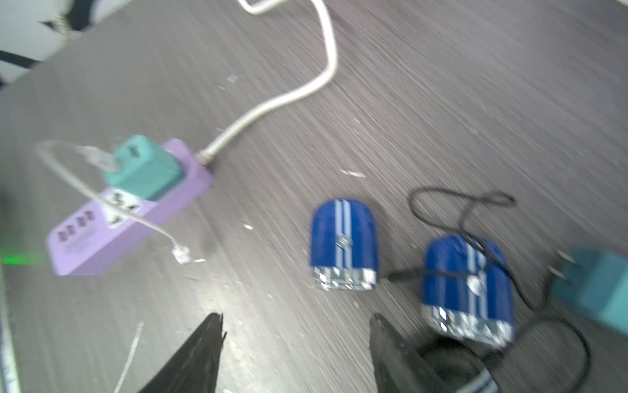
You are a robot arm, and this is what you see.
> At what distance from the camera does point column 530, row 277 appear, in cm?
17.7 cm.
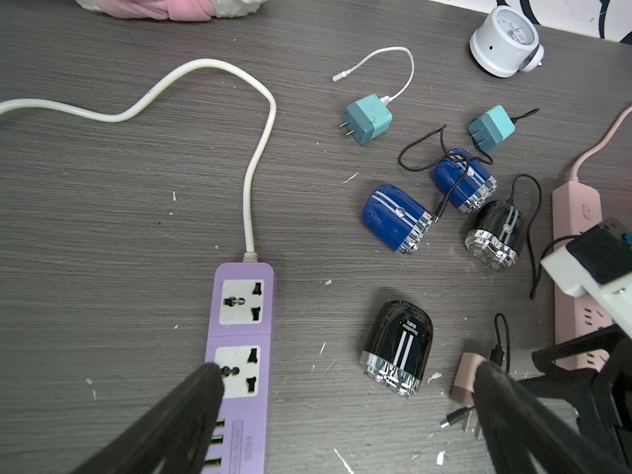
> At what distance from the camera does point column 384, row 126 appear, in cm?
31.3 cm.
